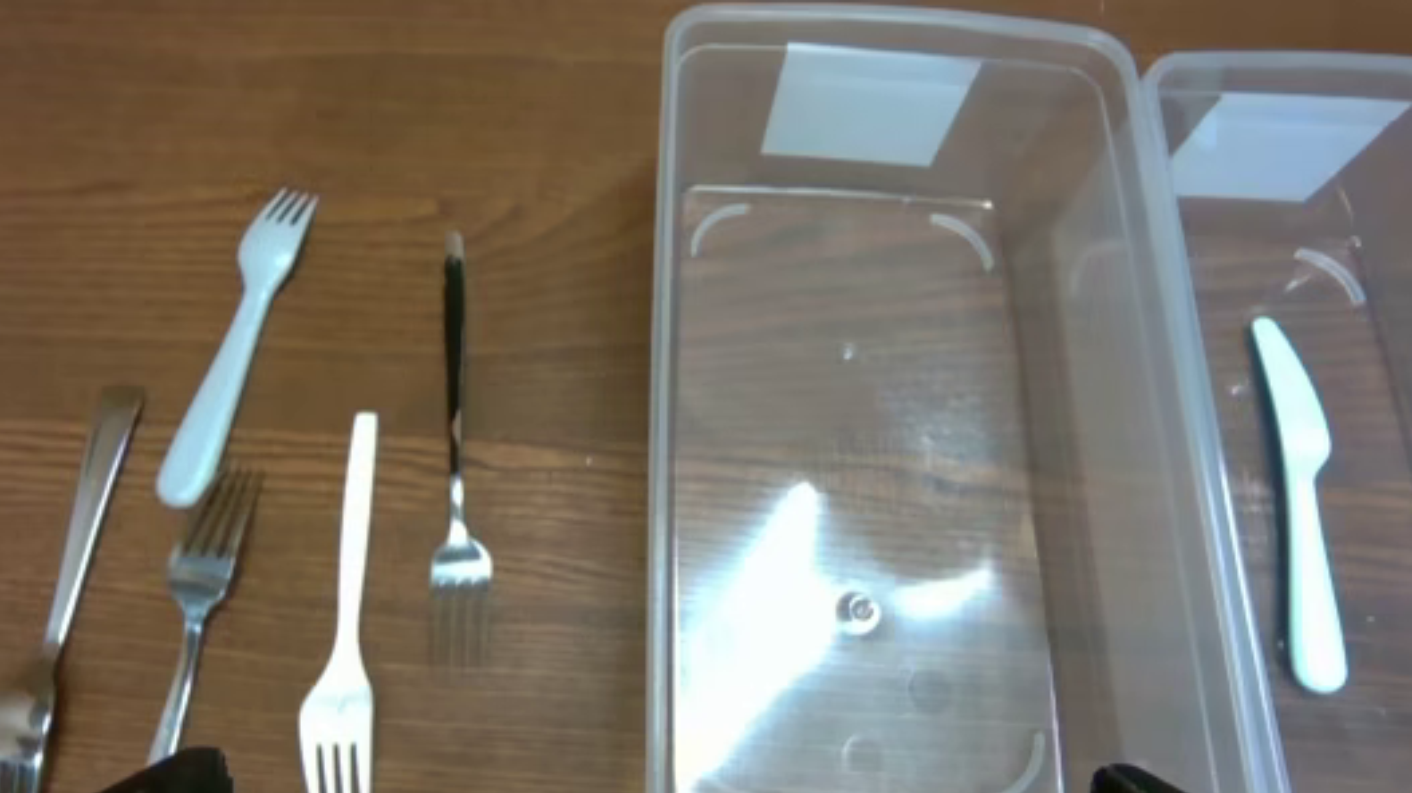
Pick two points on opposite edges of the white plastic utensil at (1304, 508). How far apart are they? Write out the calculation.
Actual size: about 16.6 cm
Edge pixels: (1285, 336), (1326, 693)
Size in the image = sqrt((1326 - 1285)^2 + (693 - 336)^2) = 359 px
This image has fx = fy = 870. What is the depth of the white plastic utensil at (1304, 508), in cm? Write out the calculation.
Depth = focal length * actual size / size in the image = 870 * 16.6 / 359 = 40.2 cm
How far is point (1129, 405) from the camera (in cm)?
33.1
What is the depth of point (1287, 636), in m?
0.37
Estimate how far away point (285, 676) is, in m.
0.34
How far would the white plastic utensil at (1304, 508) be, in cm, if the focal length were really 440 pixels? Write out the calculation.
Depth = focal length * actual size / size in the image = 440 * 16.6 / 359 = 20.3 cm
